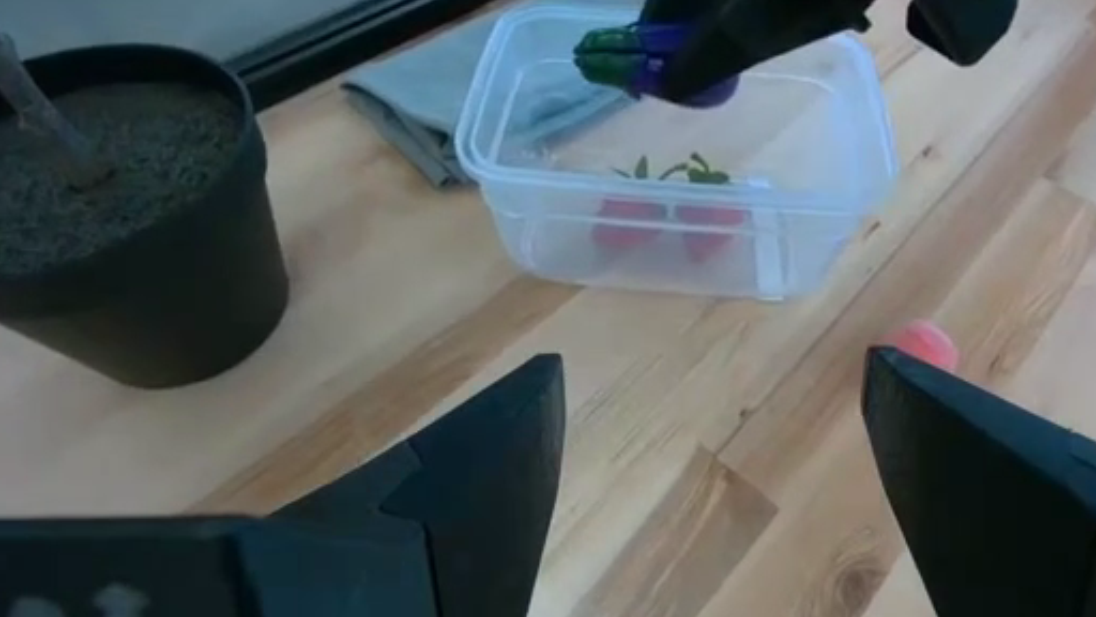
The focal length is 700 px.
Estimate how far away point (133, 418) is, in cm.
28.0
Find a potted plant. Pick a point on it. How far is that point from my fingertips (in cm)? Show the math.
Where the fingertips would meet: pixel (711, 381), depth ≈ 11.0 cm
Potted plant: pixel (118, 260), depth ≈ 22.0 cm
Ahead = object depth - fingertip depth = 22.0 - 11.0 = 11.0 cm
Right of the fingertips ≈ -18.0 cm
Down from the fingertips ≈ -1.9 cm
Total distance = √(ahead² + right² + down²) = √(11.0² + (-18.0)² + (-1.9)²) = 21.2 cm
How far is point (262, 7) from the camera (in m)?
2.03
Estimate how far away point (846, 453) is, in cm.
28.5
